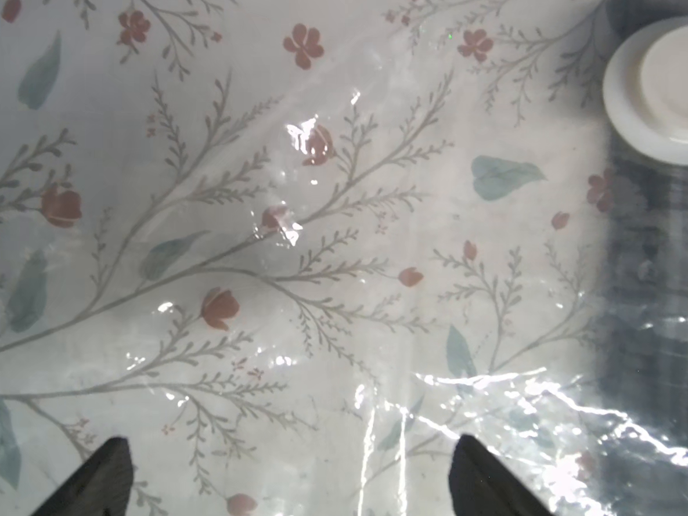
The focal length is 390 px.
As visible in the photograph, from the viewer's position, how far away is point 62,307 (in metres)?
0.142

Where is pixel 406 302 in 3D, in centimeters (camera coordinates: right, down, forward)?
(2.5, 1.7, 16.9)

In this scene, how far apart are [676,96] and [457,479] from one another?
0.150 metres

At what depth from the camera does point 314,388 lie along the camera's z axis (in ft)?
0.534

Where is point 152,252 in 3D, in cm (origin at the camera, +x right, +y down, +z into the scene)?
(-7.7, -0.2, 14.8)

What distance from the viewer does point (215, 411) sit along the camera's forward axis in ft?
0.509

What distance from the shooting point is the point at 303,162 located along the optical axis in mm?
159

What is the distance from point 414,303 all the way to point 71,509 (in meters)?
0.132

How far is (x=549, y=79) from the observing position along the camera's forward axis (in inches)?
7.07

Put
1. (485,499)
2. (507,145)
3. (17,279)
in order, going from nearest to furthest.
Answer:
(485,499), (17,279), (507,145)

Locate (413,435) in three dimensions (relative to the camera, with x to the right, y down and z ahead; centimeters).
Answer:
(2.7, 6.8, 17.1)

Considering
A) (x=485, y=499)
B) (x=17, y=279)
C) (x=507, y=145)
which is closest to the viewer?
(x=485, y=499)

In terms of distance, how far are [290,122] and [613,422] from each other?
0.598 ft

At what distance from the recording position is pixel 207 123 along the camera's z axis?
0.496 ft

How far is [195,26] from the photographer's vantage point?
14.9cm

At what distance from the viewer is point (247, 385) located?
0.516 ft

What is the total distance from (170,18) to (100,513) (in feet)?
0.524

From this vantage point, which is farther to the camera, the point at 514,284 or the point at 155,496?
the point at 514,284

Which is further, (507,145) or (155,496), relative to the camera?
(507,145)

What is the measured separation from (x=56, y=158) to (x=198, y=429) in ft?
0.384

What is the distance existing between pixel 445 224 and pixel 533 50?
0.081m

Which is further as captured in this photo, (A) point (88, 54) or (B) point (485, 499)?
(A) point (88, 54)

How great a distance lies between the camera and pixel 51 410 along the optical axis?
0.142 metres
